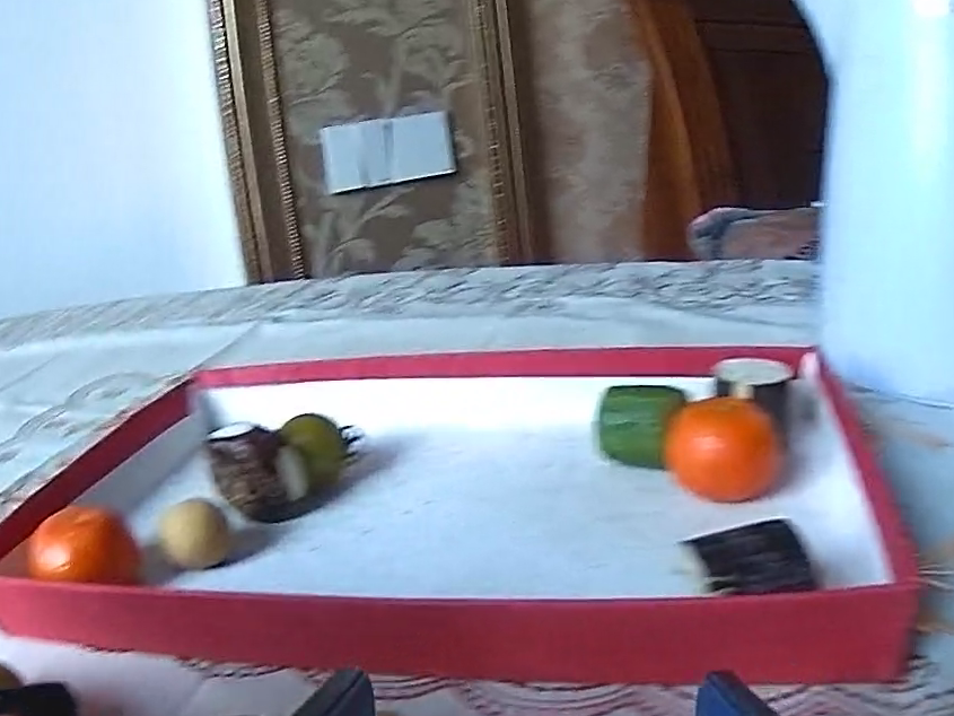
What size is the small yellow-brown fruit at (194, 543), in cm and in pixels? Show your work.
Real span ≈ 2.7 cm
Edge pixels: (186, 499), (200, 569)
Apparent span = √((200 - 186)² + (569 - 499)²) = 71 px
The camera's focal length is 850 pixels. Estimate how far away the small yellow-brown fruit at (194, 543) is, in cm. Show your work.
Distance = focal length · real span / apparent span = 850 · 2.7 / 71 = 32.3 cm
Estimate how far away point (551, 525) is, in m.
0.319
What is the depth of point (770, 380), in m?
0.336
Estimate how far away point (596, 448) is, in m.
0.370
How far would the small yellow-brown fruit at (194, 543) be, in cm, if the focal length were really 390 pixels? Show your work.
Distance = focal length · real span / apparent span = 390 · 2.7 / 71 = 14.8 cm
